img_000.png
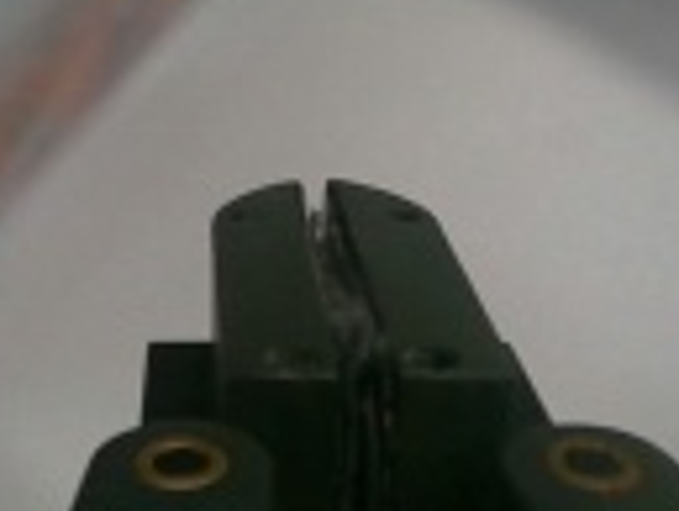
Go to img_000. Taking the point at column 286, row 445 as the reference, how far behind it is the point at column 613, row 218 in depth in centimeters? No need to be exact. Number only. 13
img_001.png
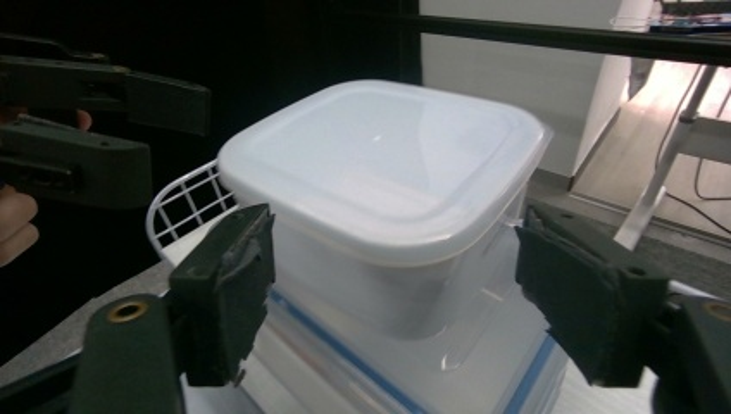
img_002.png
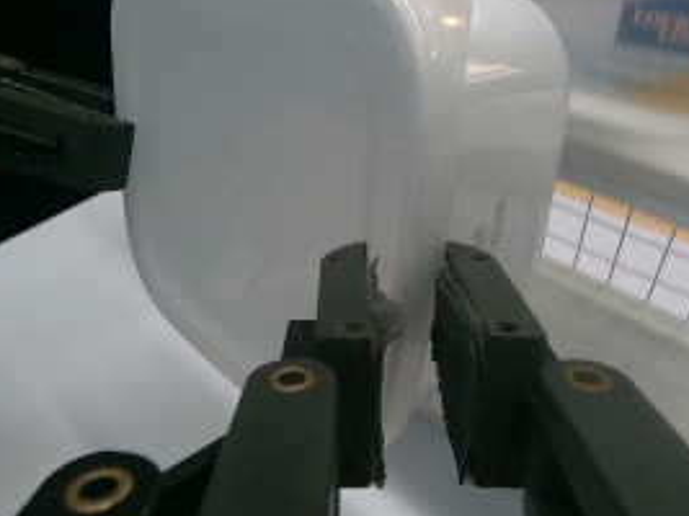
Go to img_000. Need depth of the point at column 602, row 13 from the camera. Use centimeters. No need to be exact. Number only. 23
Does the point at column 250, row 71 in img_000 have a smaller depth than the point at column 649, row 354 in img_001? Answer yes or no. No
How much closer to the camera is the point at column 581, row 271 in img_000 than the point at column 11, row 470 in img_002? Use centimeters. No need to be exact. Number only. 12
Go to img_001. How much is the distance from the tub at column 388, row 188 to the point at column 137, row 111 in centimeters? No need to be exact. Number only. 13
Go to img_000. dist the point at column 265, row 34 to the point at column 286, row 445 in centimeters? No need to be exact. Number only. 15
